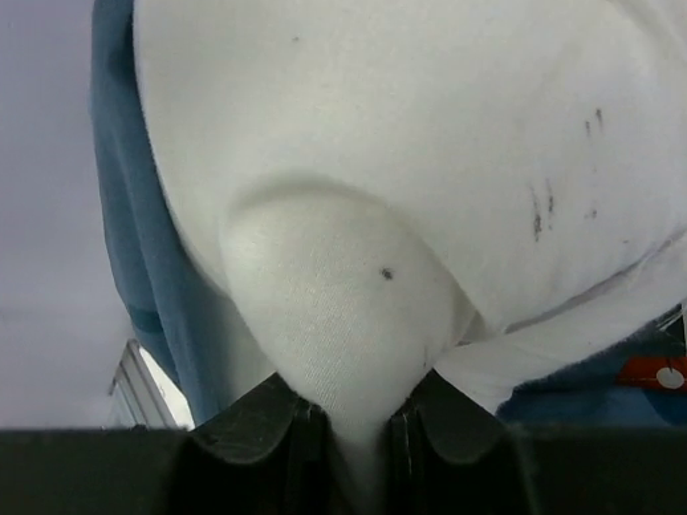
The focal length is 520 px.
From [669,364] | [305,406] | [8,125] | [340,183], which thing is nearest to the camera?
[305,406]

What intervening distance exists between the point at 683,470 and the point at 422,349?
0.261ft

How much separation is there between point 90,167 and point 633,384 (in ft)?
1.875

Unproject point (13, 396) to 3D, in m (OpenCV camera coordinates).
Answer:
(-0.419, 0.177, 0.667)

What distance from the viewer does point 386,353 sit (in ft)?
0.337

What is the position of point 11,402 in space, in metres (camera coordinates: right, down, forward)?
(-0.424, 0.186, 0.669)

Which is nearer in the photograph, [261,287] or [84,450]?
[84,450]

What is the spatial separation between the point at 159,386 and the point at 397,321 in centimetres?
57.5

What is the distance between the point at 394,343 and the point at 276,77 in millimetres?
75

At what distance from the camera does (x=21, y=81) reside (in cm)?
52.2

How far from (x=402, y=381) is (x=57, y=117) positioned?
574 millimetres

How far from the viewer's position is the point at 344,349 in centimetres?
10.1

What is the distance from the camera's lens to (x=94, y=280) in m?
0.657

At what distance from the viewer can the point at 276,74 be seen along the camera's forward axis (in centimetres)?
13.5

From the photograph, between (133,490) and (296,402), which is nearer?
(133,490)

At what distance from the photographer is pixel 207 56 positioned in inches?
5.60

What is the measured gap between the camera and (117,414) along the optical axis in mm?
694

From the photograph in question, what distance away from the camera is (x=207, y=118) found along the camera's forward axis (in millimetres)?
142

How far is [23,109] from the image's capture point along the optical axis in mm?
533

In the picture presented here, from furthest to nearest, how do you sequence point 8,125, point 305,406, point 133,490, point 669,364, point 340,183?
1. point 8,125
2. point 669,364
3. point 340,183
4. point 305,406
5. point 133,490

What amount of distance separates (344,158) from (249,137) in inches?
1.07

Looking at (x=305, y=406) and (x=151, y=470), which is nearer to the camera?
(x=151, y=470)

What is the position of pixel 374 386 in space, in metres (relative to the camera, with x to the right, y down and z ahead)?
(0.006, 0.024, 0.097)
